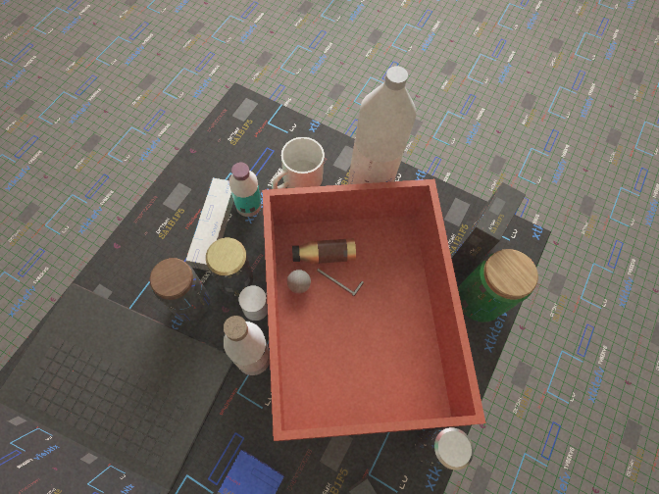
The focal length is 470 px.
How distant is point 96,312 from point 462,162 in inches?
62.84

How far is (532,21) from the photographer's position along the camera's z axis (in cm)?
232.6

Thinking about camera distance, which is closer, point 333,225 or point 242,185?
point 242,185

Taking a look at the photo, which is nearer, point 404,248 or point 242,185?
point 242,185

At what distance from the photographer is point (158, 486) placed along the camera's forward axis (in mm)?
708

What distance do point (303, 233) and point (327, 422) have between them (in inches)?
13.55

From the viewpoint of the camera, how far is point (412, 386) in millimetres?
800

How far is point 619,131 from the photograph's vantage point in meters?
2.09

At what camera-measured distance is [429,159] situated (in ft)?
6.52

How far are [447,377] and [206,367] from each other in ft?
1.33

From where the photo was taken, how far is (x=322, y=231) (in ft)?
2.96

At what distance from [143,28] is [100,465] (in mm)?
2112

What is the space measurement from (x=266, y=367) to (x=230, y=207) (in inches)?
12.54

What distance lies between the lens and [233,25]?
2.23 metres

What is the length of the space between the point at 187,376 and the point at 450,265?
473 mm

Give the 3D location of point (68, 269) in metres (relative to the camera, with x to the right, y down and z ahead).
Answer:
(-0.987, 0.084, 1.722)

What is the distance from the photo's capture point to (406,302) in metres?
0.86

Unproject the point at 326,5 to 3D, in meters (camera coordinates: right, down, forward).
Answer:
(-0.017, -1.194, 2.312)

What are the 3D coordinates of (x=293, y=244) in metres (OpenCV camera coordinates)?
(-0.068, -0.004, 0.890)

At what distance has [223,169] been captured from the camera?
3.121 feet
